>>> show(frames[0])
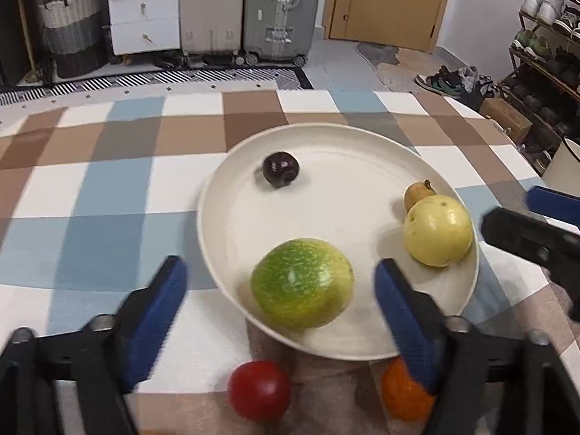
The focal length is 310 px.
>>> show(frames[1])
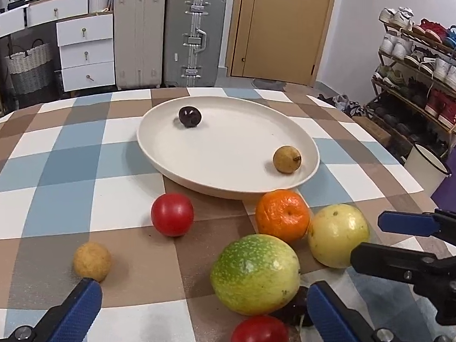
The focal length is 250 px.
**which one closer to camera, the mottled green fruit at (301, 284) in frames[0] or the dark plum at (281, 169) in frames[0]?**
The mottled green fruit

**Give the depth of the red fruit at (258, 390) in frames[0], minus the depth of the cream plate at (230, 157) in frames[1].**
-14.6 cm

